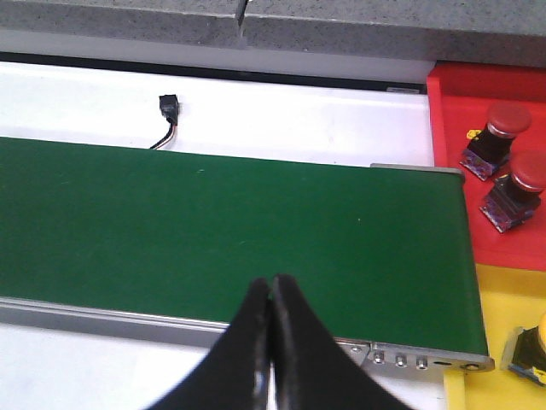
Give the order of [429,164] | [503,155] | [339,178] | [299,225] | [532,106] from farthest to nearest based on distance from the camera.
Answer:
[532,106]
[429,164]
[503,155]
[339,178]
[299,225]

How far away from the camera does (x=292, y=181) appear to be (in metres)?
0.36

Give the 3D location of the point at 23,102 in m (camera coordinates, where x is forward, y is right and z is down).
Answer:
(0.523, -0.304, -0.114)

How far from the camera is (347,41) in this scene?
45.9 cm

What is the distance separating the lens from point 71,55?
0.55m

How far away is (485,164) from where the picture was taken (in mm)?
424

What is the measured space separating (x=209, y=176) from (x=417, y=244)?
0.587ft

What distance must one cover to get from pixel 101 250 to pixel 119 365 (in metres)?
0.10

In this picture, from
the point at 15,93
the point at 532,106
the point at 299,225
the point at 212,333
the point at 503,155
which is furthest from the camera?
the point at 15,93

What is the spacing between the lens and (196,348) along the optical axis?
1.153 ft

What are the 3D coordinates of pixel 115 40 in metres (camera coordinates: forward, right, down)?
(0.512, -0.187, -0.187)

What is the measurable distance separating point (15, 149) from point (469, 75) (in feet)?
1.56

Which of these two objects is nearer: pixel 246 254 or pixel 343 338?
pixel 343 338

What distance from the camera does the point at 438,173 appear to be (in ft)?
1.18

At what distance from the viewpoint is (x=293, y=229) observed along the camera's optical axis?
333mm

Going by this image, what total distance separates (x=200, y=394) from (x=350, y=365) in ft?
0.08

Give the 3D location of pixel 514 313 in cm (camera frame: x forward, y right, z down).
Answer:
(35.8, 20.6, 9.9)

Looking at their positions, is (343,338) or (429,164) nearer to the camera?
(343,338)

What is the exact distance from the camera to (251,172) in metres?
0.36

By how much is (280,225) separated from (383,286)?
0.09 m

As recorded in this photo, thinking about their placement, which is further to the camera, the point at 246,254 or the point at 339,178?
the point at 339,178

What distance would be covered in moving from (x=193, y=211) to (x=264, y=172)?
70 millimetres

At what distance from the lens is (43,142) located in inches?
15.33
